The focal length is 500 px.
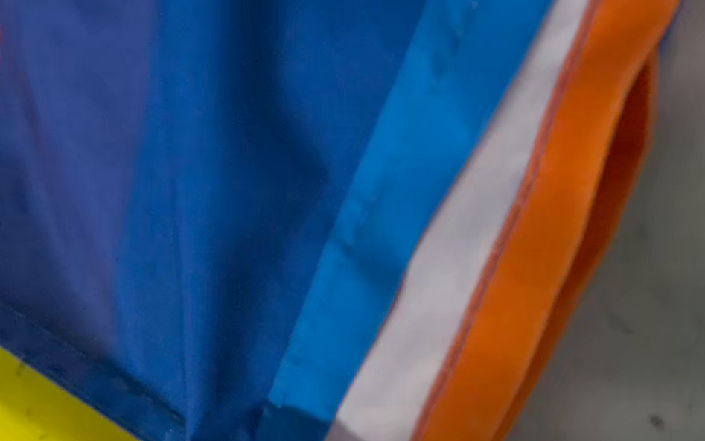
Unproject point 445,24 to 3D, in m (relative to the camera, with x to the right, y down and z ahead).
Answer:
(0.015, -0.032, 0.098)

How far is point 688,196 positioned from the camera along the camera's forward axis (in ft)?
0.343

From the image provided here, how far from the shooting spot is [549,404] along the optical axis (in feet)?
0.361

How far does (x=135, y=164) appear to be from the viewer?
0.348ft

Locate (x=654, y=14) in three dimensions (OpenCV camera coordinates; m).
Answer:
(0.051, -0.033, 0.104)

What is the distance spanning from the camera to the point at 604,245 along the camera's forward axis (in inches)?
4.24

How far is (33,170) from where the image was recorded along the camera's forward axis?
0.117m

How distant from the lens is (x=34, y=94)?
0.113 m

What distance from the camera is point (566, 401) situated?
0.358 ft

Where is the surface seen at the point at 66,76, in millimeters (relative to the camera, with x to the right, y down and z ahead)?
(-66, -31, 108)

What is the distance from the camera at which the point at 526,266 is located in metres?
0.107

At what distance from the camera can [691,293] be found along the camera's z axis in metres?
0.104
